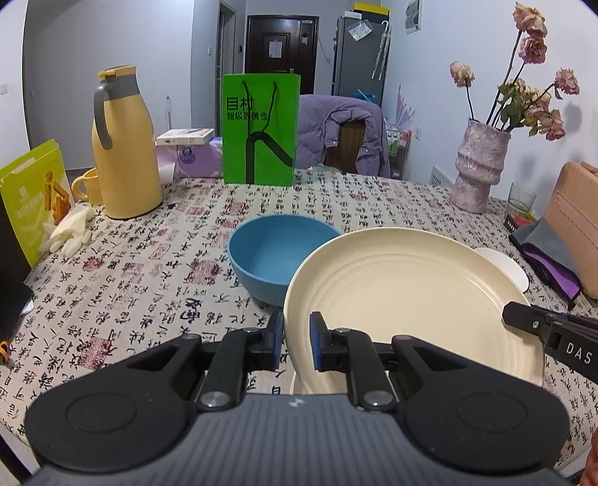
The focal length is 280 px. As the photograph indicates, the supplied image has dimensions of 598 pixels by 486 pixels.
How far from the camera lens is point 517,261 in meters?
0.48

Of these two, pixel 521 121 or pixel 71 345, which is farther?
pixel 521 121

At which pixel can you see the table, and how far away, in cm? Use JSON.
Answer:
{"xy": [157, 262], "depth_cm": 41.3}

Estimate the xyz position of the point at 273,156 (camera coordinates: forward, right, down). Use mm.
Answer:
(649, -58, -222)

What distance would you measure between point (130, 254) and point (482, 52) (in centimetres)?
165.9

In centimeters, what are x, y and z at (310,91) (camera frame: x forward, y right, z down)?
(438.7, 21.6, -278.8)

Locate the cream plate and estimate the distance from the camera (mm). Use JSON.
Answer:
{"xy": [404, 292], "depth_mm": 211}

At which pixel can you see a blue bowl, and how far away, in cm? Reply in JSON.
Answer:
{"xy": [273, 254], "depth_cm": 41.6}

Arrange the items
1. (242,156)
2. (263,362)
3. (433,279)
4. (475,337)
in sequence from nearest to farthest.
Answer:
1. (263,362)
2. (475,337)
3. (433,279)
4. (242,156)

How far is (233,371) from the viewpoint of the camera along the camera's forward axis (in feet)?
0.24

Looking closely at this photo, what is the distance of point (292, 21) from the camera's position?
362.2 centimetres

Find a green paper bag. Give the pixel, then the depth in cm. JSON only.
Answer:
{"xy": [260, 129], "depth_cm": 61.3}

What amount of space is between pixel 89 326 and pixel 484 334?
1.473 ft

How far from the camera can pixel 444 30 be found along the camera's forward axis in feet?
3.96

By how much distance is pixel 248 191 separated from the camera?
655 mm

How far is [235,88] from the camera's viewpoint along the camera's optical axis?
21.98 inches

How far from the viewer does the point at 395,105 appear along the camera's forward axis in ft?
7.67

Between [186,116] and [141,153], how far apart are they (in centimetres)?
253.7

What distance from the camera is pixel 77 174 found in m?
2.77

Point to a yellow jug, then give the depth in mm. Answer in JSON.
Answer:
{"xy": [125, 146], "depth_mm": 444}

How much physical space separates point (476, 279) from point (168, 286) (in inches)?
15.18

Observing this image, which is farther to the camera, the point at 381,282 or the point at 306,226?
the point at 306,226
